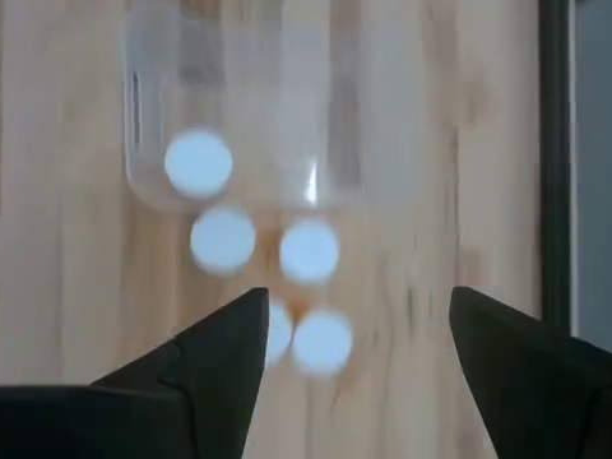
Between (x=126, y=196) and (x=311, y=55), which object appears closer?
(x=126, y=196)

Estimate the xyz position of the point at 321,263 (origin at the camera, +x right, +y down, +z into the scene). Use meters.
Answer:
(0.012, 0.025, 0.305)

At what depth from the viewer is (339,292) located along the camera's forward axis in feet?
1.24

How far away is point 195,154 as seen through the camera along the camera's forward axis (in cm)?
28.5

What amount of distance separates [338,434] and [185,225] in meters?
0.23

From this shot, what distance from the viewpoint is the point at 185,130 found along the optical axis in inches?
13.82

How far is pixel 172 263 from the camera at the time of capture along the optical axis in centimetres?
34.9

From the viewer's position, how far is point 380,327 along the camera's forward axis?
0.38m

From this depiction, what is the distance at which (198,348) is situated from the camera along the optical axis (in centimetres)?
7.1

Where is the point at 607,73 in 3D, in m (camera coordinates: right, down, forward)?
(0.329, -0.171, 0.436)

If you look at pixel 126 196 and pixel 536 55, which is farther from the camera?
pixel 536 55

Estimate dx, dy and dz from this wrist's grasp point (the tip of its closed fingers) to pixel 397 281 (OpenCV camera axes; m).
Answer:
(0.072, 0.030, 0.279)

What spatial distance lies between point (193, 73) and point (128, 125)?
0.07 meters

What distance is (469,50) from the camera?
405mm

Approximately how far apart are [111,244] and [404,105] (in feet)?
0.94

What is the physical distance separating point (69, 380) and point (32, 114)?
0.696ft

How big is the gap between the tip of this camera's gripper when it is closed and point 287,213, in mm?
263

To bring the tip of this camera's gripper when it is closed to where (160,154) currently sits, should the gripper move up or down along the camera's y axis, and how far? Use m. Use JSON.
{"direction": "up", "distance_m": 0.081}

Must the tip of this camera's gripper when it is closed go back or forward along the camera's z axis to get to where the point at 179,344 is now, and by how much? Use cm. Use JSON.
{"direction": "back", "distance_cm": 3.6}

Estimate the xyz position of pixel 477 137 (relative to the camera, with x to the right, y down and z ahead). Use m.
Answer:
(0.171, -0.092, 0.405)

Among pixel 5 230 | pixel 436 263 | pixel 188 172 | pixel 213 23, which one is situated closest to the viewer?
pixel 188 172

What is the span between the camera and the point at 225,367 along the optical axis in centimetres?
7.3

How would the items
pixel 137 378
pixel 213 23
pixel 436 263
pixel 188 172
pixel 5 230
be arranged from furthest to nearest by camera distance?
pixel 436 263 → pixel 213 23 → pixel 5 230 → pixel 188 172 → pixel 137 378

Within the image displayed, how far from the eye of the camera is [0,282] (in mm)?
324

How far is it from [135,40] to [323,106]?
165 mm

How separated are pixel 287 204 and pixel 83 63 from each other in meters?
0.20

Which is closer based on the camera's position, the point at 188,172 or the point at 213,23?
the point at 188,172
